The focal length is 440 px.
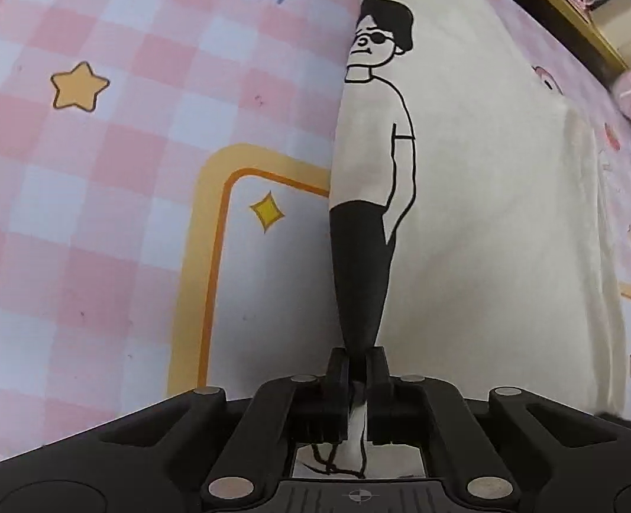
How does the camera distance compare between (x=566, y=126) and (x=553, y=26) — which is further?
(x=553, y=26)

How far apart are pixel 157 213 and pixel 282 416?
9.9 cm

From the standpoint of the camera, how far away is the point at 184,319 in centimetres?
15.0

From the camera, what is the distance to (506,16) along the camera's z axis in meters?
0.371

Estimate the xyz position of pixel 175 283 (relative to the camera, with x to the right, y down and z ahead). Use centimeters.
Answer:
(-5.0, 0.9, 15.3)

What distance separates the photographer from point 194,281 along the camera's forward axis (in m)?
0.156

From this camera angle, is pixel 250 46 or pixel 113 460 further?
pixel 250 46

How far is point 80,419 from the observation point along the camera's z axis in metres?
0.123

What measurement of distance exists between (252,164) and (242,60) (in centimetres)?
5.7

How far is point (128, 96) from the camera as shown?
16.2cm

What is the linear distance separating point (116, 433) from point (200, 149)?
12.3cm

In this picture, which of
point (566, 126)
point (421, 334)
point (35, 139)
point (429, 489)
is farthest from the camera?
point (566, 126)

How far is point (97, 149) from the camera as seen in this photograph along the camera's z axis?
15.0 cm

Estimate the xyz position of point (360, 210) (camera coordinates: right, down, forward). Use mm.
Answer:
(18, -18, 173)

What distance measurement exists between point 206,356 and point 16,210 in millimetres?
87

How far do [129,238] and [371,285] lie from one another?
8.8cm

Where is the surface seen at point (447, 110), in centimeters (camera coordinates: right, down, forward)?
(6.9, -7.8, 21.8)

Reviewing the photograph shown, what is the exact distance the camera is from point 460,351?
187mm

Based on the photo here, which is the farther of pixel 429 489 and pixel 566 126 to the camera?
pixel 566 126

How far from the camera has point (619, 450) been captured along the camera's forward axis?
5.8 cm

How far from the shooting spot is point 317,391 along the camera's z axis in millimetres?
107

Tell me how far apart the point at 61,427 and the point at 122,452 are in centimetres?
7.4

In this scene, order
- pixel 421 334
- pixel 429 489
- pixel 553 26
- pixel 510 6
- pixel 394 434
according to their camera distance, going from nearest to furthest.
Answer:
pixel 429 489 < pixel 394 434 < pixel 421 334 < pixel 510 6 < pixel 553 26
